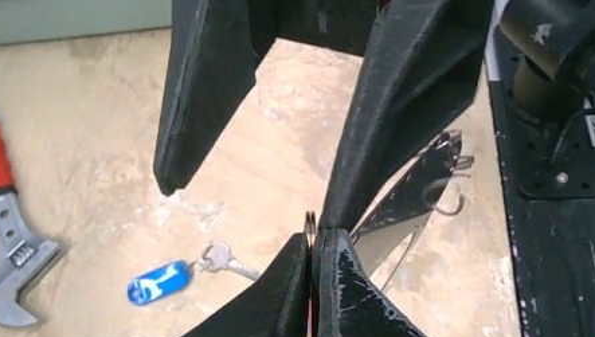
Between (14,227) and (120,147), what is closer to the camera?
(14,227)

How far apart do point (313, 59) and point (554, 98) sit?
234mm

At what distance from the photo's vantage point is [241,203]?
0.50m

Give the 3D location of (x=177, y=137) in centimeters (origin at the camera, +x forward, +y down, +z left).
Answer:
(15.7, -0.8, 3.1)

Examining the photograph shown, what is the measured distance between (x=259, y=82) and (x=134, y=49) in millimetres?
140

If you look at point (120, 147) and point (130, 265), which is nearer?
point (130, 265)

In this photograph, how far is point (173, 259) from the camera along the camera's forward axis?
0.47 meters

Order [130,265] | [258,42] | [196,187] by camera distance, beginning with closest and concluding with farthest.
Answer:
[258,42] < [130,265] < [196,187]

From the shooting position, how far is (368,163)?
0.470 ft

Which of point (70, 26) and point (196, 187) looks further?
point (70, 26)

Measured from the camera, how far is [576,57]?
39.8cm

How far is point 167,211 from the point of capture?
498 mm

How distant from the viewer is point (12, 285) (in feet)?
1.51

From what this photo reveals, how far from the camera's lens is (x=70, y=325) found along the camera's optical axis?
1.488ft

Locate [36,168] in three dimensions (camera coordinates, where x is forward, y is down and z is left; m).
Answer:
(0.533, -0.001, 0.229)

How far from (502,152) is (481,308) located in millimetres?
144

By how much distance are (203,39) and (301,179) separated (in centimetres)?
35.3

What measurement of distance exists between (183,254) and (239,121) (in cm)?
13.6

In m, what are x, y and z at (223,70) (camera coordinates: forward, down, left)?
(0.169, -0.029, 0.021)

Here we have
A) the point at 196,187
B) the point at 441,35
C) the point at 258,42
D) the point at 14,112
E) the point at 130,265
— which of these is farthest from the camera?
the point at 14,112

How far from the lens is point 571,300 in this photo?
0.42m

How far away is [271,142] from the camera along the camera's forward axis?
0.53 meters
